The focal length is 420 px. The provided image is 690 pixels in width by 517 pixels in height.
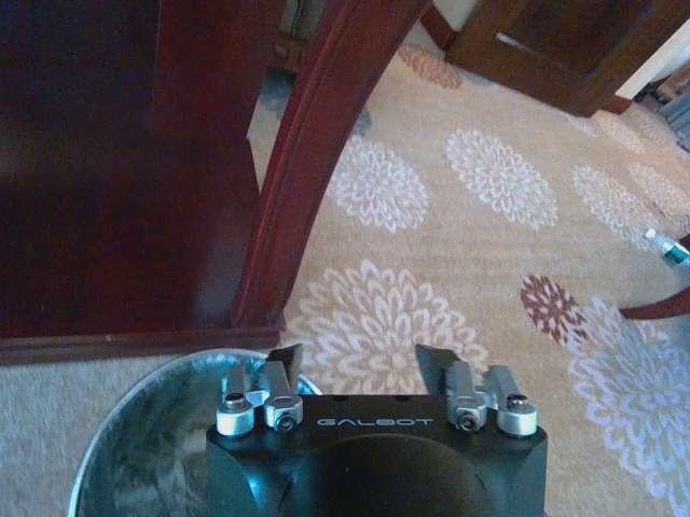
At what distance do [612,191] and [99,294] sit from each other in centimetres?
181.7

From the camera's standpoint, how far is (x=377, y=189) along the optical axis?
1073mm

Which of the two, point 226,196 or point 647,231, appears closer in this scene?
point 226,196

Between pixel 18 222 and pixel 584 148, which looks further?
pixel 584 148

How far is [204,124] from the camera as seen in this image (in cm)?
79.1

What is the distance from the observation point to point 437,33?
72.96 inches

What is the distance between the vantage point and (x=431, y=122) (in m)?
1.409

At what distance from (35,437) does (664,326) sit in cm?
150.4

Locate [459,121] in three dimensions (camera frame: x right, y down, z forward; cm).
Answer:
(42.5, -49.9, 149.7)

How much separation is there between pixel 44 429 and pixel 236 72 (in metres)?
0.604

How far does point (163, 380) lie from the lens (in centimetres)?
37.7

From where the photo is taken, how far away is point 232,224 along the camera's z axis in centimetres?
73.3

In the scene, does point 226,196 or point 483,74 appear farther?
point 483,74

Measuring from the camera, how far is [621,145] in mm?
2043

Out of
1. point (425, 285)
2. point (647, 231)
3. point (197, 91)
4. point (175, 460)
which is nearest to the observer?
point (175, 460)

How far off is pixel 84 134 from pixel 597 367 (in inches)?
46.61

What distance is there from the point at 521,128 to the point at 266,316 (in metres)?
1.465

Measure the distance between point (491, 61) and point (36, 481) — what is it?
1.991 metres

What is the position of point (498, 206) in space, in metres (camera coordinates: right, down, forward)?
(0.472, -0.164, 1.256)

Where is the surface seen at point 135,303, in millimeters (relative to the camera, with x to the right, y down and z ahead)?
(-289, 59, 591)

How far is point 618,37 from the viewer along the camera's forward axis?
175.5cm

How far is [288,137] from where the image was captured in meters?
0.436

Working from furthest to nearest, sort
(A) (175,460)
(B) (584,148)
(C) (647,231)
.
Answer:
(B) (584,148) → (C) (647,231) → (A) (175,460)
